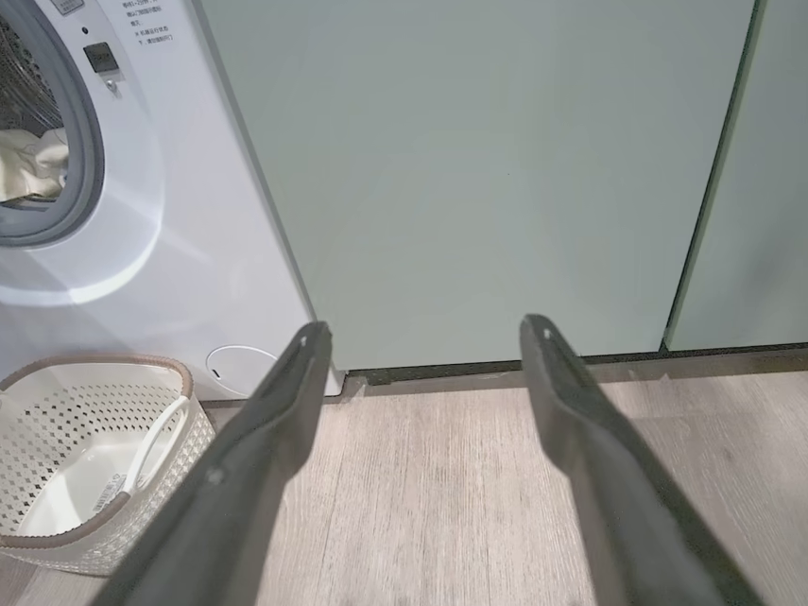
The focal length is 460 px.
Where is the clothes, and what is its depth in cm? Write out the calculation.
Location: (27, 164)
Endpoints: (24, 129), (31, 195)
Apparent size = √((31 - 24)² + (195 - 129)²) = 66 px
True size ≈ 8.4 cm
Depth = focal length × true size / apparent size = 460 × 8.4 / 66 = 58.5 cm
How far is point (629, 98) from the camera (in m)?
0.379
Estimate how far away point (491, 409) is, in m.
0.638
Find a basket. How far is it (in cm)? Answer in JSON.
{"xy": [98, 361], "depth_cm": 59.0}
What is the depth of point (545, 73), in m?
0.367
